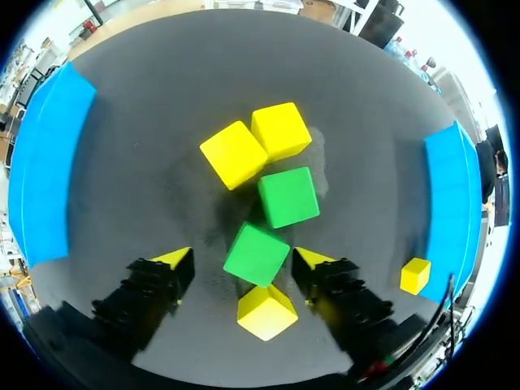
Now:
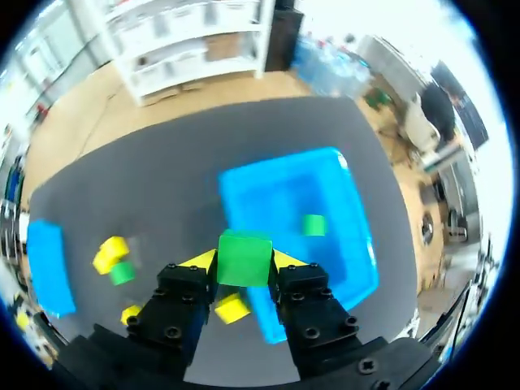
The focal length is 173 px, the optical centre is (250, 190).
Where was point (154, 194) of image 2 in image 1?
[363, 84]
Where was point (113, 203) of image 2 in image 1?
[274, 56]
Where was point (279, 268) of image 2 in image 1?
on the gripper
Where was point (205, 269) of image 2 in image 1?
on the gripper
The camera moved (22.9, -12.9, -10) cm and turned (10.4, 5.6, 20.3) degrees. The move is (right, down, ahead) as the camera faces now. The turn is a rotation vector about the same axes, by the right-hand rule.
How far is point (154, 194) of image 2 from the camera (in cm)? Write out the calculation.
In image 1: (363, 84)
Lens distortion: too large to triangulate
Depth ≈ 26.2 cm
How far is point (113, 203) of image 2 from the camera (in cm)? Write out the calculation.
In image 1: (274, 56)
Lens distortion: too large to triangulate
Depth ≈ 25.2 cm
